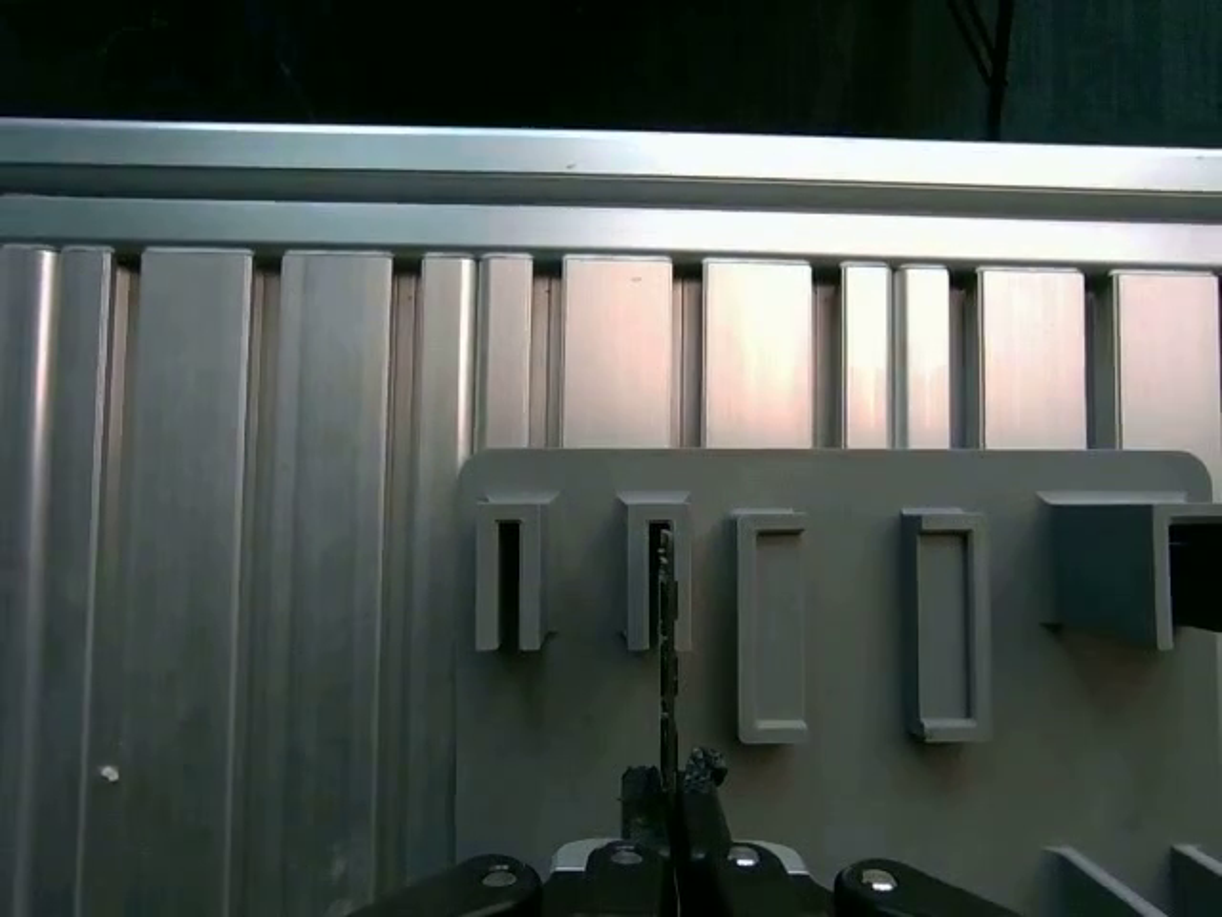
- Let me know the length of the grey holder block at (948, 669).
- 0.059 m
